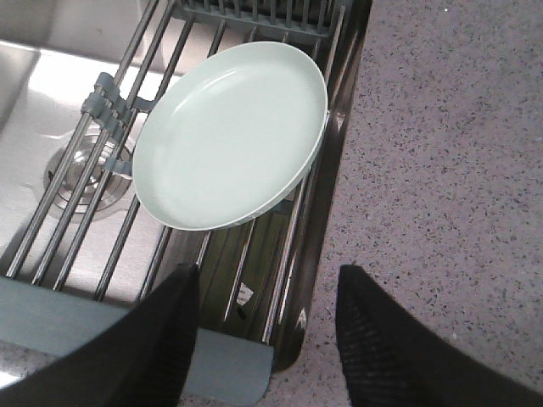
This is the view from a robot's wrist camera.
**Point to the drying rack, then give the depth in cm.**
[221, 373], 22.9 centimeters

